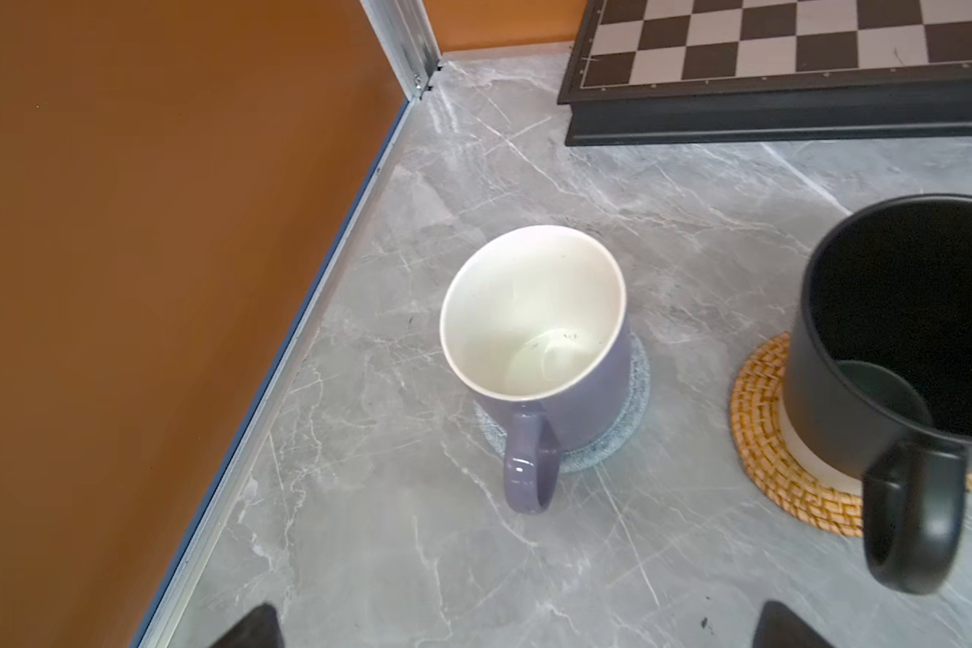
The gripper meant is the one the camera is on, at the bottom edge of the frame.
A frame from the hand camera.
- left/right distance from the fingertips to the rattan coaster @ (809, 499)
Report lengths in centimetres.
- right: 14.3 cm
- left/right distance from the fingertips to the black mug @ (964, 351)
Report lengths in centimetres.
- right: 19.5 cm
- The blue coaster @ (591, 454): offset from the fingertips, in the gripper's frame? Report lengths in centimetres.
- right: 4.3 cm, down: 8.2 cm and forward: 15.9 cm
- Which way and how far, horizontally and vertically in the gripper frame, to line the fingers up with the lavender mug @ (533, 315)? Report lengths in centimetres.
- right: 1.2 cm and down: 2.2 cm
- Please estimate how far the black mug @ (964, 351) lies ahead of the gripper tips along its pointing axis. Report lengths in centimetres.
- approx. 12.5 cm
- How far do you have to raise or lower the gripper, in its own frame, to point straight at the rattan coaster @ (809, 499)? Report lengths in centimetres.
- down: 7.7 cm
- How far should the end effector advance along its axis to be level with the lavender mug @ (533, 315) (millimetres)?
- approx. 205 mm
